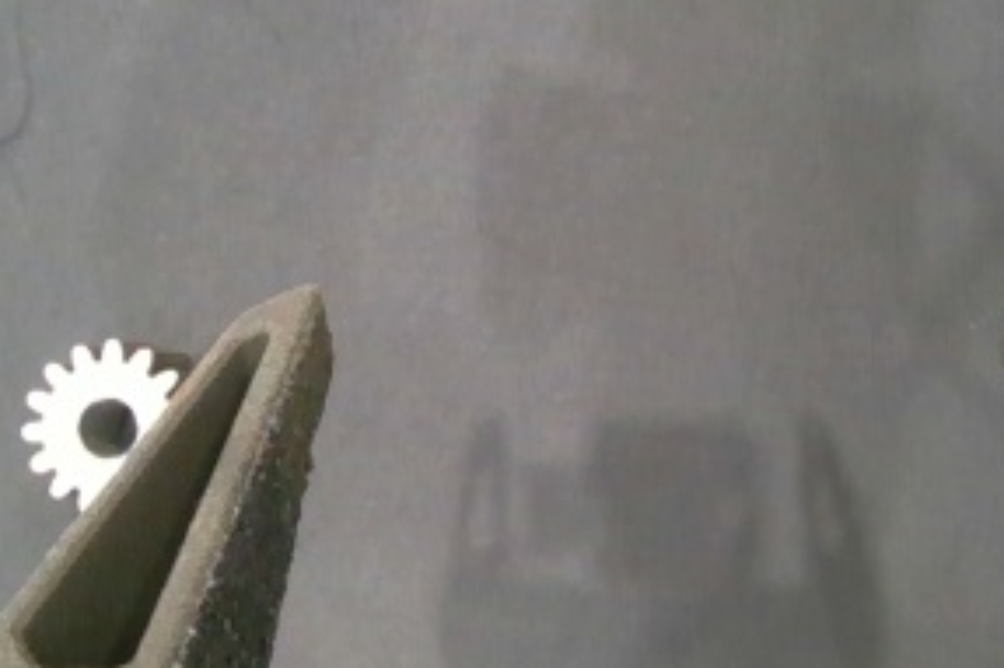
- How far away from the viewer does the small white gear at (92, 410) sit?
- The camera is separated from the small white gear at (92, 410) by 27.4 cm.
